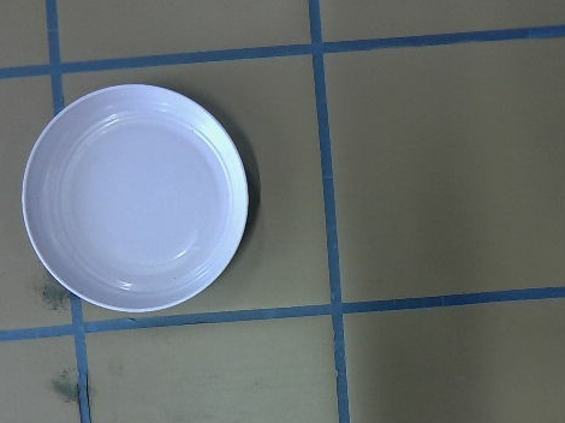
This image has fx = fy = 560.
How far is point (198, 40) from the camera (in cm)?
50.6
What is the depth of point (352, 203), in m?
0.51
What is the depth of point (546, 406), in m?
0.52
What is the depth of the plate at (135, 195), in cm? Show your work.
Real span ≈ 20.0 cm
Edge pixels: (134, 84), (134, 311)
Apparent span = 311 - 84 = 227 px
Depth = focal length * real span / apparent span = 560 * 20.0 / 227 = 49.3 cm
